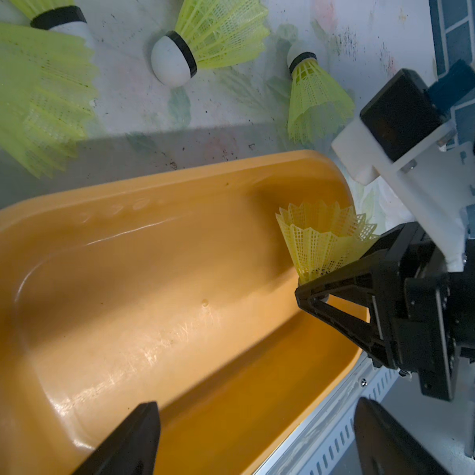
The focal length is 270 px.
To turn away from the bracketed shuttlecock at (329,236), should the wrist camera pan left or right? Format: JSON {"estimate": "left"}
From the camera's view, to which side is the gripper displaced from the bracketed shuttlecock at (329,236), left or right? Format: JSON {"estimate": "left"}
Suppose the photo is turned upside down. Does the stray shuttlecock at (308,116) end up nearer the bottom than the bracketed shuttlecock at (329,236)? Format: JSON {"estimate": "yes"}
